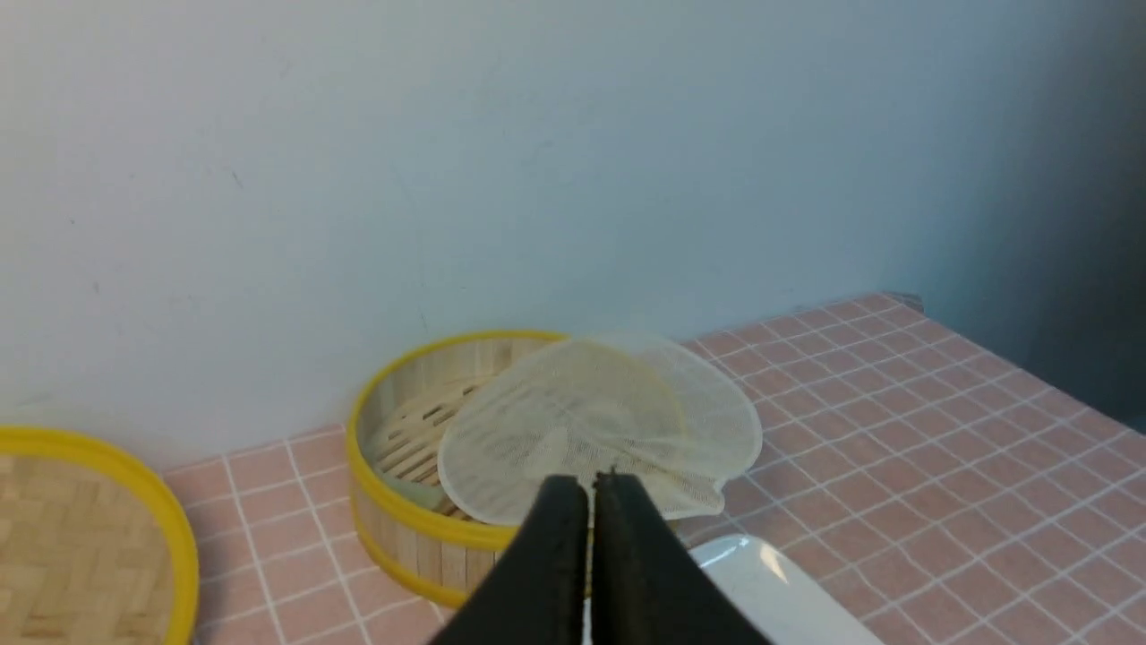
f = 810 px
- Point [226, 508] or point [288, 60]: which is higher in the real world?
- point [288, 60]
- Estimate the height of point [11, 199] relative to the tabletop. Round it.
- 23 centimeters
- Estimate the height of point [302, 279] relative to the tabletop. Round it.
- 15 centimeters
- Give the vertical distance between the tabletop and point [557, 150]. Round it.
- 23 centimeters
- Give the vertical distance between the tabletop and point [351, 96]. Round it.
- 29 centimeters
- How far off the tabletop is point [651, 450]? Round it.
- 6 centimeters
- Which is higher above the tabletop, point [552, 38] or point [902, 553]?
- point [552, 38]
